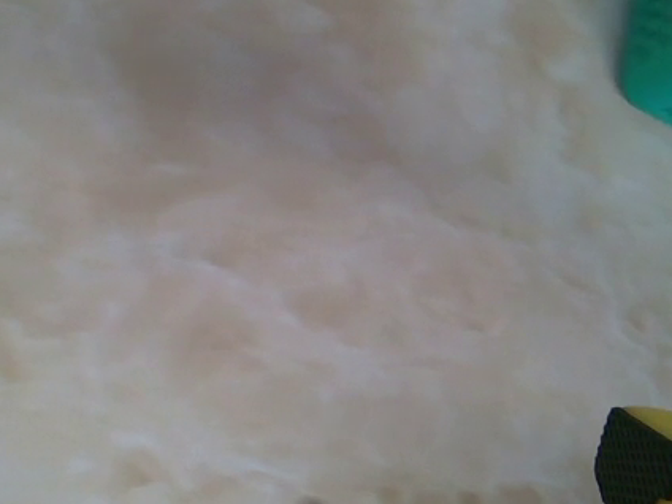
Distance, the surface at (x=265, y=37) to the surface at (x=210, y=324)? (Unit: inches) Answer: 4.6in.
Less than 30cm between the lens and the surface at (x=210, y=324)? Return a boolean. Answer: True
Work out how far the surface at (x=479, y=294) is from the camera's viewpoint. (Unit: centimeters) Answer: 27.1cm.
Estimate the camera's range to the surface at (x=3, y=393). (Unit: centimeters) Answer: 20.0cm.
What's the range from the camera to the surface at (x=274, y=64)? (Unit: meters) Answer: 0.247m.
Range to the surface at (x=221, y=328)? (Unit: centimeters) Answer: 22.9cm.
